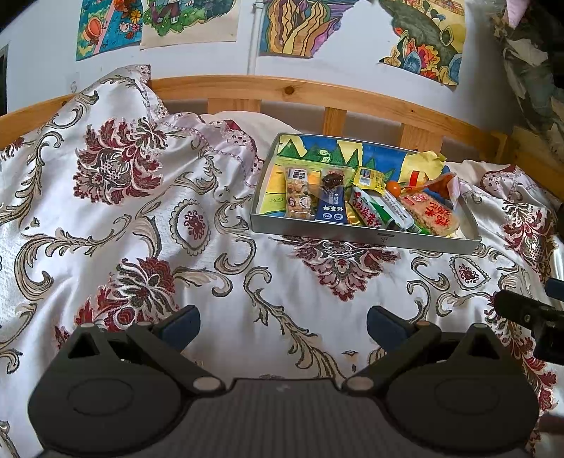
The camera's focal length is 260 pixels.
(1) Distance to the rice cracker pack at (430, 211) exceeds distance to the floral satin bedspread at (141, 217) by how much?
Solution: 107mm.
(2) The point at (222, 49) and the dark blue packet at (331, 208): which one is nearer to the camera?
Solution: The dark blue packet at (331, 208).
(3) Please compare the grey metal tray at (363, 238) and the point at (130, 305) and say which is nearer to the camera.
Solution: The point at (130, 305).
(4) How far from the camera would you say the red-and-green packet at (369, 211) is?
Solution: 342mm.
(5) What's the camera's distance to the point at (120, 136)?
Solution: 316mm.
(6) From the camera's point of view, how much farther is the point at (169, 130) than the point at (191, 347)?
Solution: 185mm.
